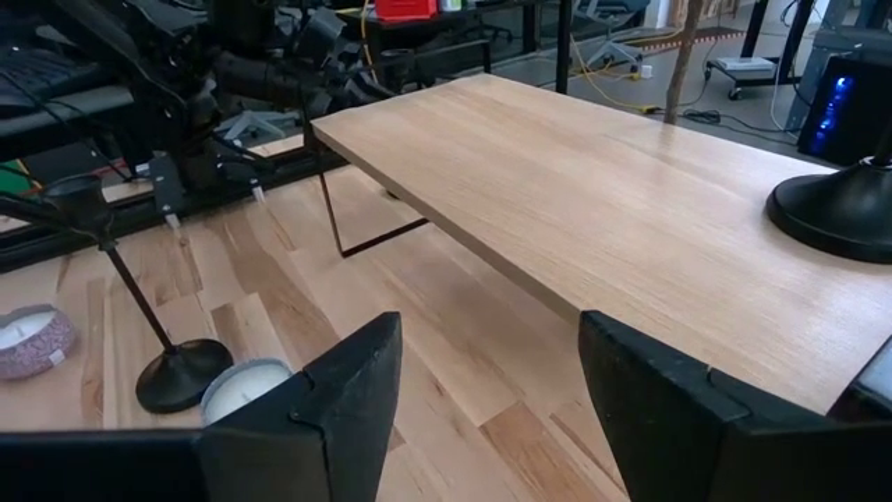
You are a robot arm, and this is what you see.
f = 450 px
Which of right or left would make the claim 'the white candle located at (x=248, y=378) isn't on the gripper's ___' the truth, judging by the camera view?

right

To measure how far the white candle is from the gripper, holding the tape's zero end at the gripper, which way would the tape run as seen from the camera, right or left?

left

